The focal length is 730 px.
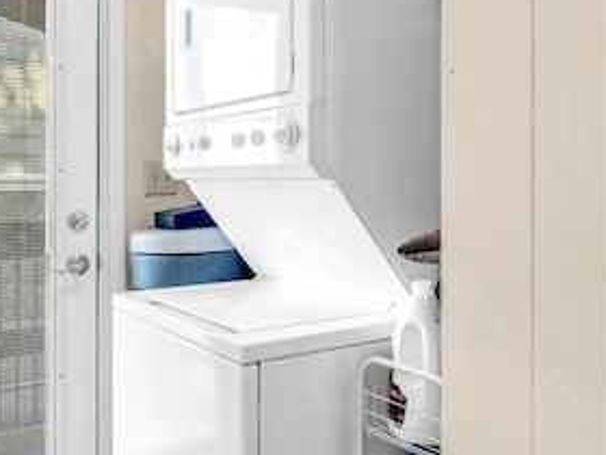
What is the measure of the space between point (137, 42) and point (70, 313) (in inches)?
36.2

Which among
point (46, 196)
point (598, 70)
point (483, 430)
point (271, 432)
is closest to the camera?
point (598, 70)

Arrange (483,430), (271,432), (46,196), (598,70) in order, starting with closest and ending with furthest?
(598,70) → (483,430) → (271,432) → (46,196)

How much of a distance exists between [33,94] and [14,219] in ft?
1.31

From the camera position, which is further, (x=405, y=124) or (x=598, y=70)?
(x=405, y=124)

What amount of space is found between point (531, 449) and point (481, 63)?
501 millimetres

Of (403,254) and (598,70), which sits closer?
(598,70)

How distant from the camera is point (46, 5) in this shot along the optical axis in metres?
2.28

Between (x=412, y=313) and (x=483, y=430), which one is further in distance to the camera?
(x=412, y=313)

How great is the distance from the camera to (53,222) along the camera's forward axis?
2320 millimetres

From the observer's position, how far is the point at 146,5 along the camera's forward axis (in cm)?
243

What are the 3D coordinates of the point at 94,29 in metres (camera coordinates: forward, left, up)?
(2.35, 0.69, 0.65)

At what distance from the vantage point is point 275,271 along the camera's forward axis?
77.6 inches

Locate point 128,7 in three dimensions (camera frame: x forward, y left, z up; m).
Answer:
(2.39, 0.58, 0.74)

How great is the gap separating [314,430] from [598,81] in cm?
87

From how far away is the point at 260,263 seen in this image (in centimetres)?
202

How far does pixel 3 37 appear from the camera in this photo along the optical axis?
7.26 ft

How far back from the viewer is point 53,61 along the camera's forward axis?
2.29 m

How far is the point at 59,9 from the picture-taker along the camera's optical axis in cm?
229

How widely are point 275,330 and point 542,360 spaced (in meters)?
0.64

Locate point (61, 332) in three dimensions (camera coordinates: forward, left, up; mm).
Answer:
(2353, 774, -333)

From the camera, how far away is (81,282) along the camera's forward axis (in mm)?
2376

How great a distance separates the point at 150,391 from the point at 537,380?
100 centimetres
